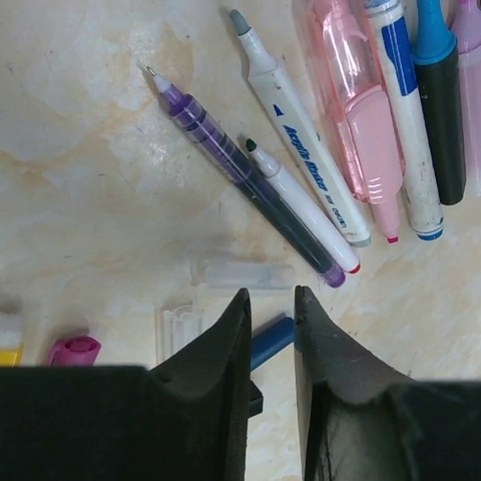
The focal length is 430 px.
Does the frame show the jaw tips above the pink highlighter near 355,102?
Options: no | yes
no
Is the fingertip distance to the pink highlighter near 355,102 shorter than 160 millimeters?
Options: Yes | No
Yes
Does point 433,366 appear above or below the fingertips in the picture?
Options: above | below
below
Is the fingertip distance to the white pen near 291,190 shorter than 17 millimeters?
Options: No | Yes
No
